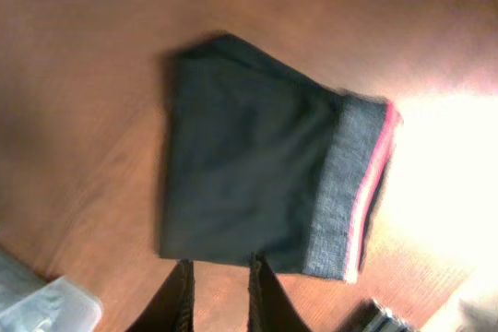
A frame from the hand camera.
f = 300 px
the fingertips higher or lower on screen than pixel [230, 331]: higher
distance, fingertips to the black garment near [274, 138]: 23 centimetres
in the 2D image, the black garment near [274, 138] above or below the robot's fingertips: above
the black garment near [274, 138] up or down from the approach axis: down
